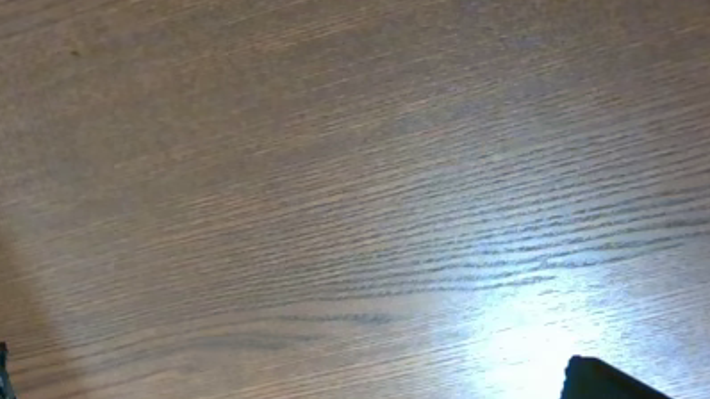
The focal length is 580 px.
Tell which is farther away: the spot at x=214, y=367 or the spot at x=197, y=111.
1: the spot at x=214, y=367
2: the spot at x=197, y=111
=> 1
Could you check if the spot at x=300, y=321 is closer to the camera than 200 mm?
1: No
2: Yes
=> 1
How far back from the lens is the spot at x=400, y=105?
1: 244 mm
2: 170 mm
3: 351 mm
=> 1
